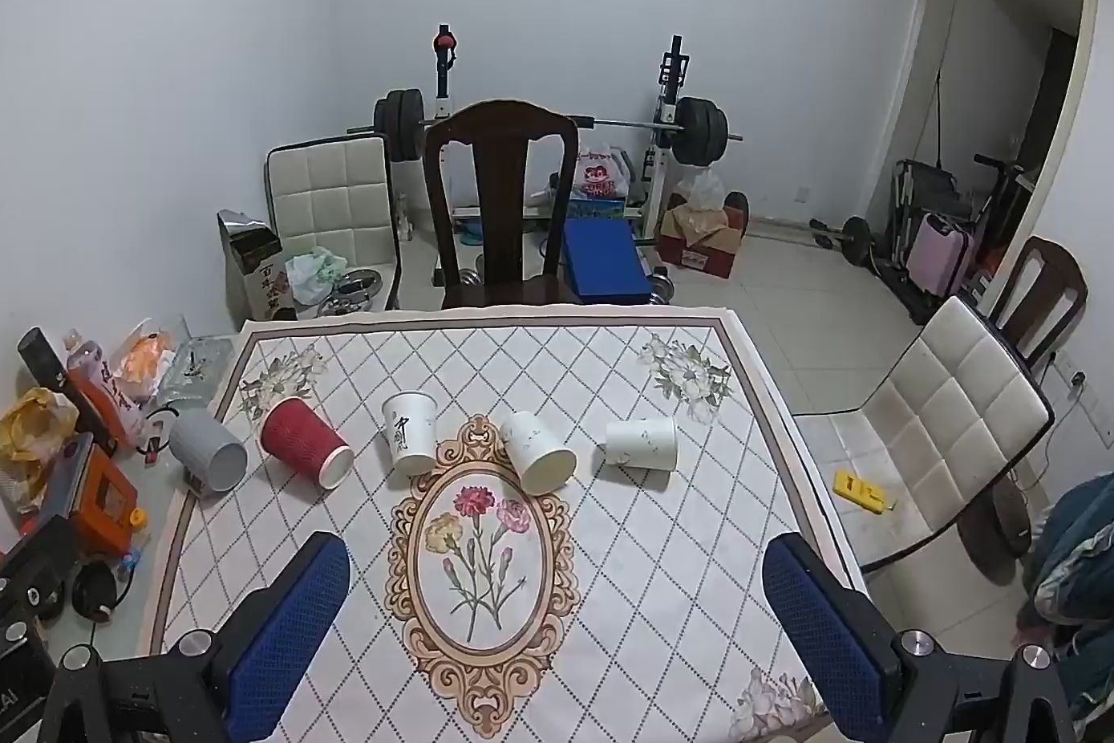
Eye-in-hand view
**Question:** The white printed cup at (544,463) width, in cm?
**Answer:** 6.1

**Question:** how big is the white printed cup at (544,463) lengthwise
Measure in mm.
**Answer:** 104

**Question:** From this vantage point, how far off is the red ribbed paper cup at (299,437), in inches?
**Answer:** 21.5

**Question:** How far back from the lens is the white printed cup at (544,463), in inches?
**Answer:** 22.1

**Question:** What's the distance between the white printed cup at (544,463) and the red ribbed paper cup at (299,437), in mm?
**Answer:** 301

